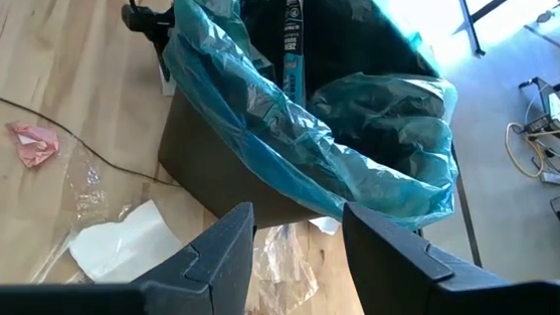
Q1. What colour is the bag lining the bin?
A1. The bag is teal blue.

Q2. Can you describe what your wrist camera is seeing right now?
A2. I'm looking down at a dark bin with a shiny plastic liner, standing on a light wooden surface. Around it lie crumpled pieces of litter, including clear plastic and a white sheet, and a thin dark cable runs towards the bin. My two black gripper fingers are at the bottom of the view, and a grey floor with some equipment is on the right.

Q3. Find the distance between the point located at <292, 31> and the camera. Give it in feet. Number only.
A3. 0.9

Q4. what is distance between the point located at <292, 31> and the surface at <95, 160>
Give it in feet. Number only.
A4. 1.0

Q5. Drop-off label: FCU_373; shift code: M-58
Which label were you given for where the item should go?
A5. FCU_373

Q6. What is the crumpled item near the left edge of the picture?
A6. It's a crumpled pink piece of litter, possibly a wrapper or a tissue.

